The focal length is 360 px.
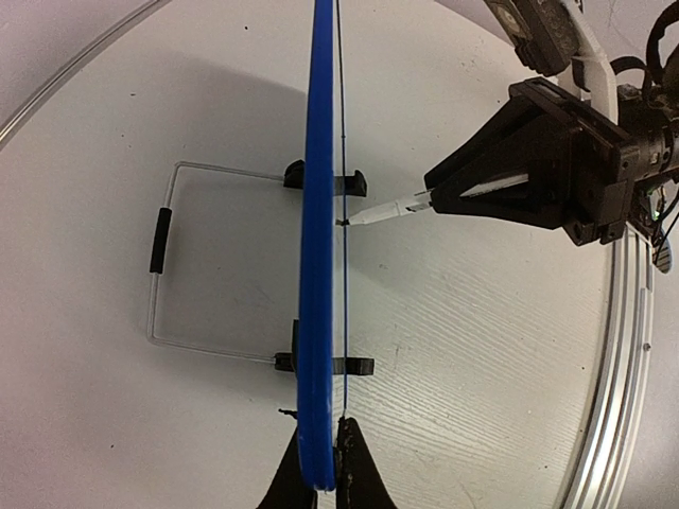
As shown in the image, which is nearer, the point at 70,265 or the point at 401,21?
the point at 70,265

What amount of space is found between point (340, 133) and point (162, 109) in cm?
18.7

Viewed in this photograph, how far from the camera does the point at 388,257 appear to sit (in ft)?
1.040

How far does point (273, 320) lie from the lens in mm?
278

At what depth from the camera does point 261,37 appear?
1.290 ft

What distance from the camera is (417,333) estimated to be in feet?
0.973

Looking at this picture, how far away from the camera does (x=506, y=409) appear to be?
28.5 centimetres

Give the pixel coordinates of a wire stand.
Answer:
(159,239)

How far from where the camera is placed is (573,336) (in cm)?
32.7

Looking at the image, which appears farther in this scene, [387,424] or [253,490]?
[387,424]

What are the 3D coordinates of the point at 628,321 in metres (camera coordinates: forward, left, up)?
(0.339, -0.373, -0.093)

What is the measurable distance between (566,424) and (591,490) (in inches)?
3.68

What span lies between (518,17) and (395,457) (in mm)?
305

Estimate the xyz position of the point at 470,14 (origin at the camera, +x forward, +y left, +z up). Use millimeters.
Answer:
(533, -257, 428)

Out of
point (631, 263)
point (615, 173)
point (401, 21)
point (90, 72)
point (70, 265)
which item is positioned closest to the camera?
point (615, 173)

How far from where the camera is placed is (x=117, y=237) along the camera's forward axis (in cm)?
27.5

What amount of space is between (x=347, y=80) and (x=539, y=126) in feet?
0.916

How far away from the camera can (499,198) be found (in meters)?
0.187
